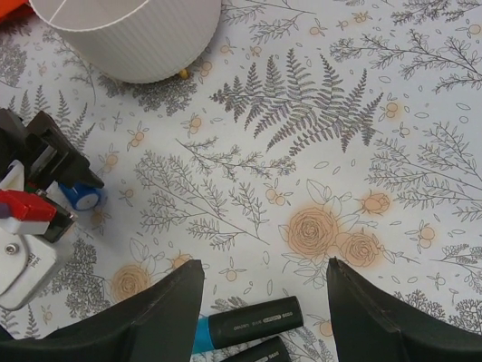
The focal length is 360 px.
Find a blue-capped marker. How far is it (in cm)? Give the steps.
Location: (252, 322)
Edges: (240, 308), (249, 341)
Apparent span = sqrt((249 - 240)^2 + (341 - 308)^2) = 34 px
Physical span ≈ 2.6 cm
Distance = focal length * physical span / apparent span = 360 * 2.6 / 34 = 27.5 cm
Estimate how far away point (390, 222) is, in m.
0.280
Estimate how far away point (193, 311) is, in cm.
13.2
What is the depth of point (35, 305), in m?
0.343
